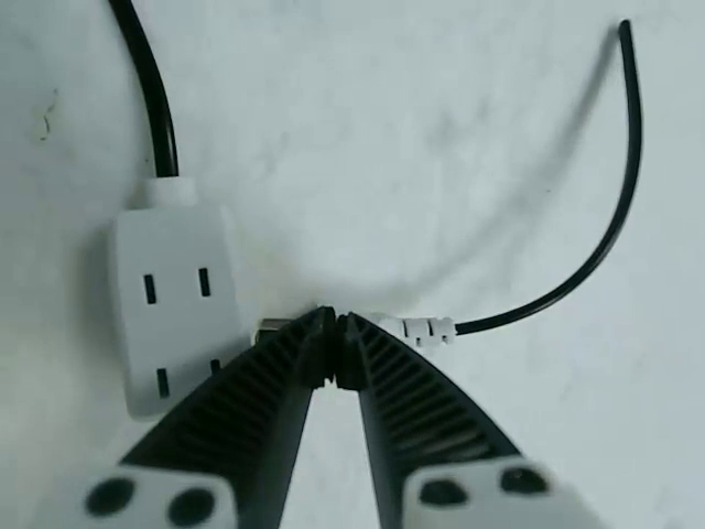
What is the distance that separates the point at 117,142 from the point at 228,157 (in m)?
0.031

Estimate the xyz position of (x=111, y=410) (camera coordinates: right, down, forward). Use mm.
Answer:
(-70, 46, 150)

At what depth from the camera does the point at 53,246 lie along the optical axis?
14.0cm

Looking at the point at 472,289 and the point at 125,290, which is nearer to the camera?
the point at 125,290

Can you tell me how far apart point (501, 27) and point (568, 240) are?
8.6 centimetres

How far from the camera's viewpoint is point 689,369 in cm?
24.0

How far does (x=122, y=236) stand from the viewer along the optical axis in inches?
4.83

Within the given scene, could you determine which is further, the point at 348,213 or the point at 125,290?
the point at 348,213

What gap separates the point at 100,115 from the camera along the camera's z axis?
0.139 metres

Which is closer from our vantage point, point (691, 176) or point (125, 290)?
point (125, 290)

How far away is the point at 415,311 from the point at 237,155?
81mm

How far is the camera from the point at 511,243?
19.1 cm

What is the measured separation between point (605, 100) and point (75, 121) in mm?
185

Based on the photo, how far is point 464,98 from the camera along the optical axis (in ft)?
0.565

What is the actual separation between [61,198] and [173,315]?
1.94 inches

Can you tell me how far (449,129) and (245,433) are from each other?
0.403 ft

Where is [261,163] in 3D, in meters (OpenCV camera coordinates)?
(-0.026, -0.029, 0.157)

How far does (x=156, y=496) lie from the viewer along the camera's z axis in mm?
78

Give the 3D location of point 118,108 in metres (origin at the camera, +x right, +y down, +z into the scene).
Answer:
(-0.063, -0.041, 0.139)

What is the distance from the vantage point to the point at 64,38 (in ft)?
0.440

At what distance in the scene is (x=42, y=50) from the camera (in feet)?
0.437
